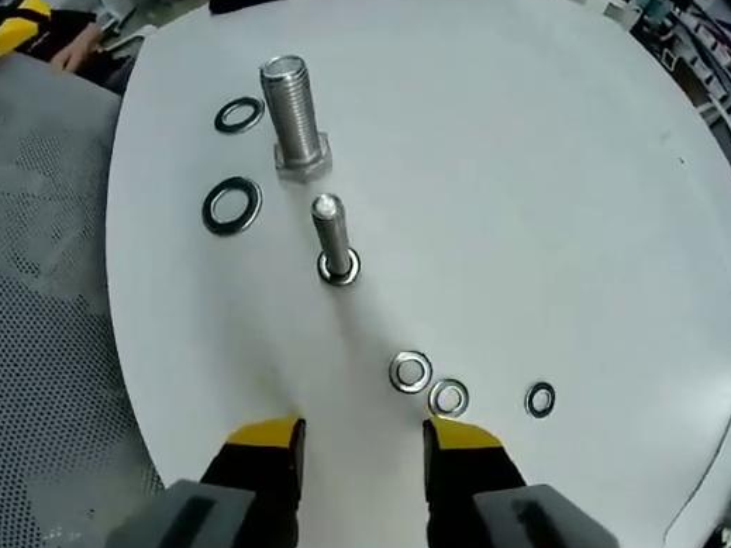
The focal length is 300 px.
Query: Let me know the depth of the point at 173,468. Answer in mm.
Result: 109
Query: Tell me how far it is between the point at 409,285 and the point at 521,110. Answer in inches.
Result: 6.6
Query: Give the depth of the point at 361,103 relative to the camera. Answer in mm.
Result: 171
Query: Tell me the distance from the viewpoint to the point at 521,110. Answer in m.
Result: 0.178
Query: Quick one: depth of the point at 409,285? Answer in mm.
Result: 138
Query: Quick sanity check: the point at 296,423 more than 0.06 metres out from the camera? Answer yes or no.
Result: yes
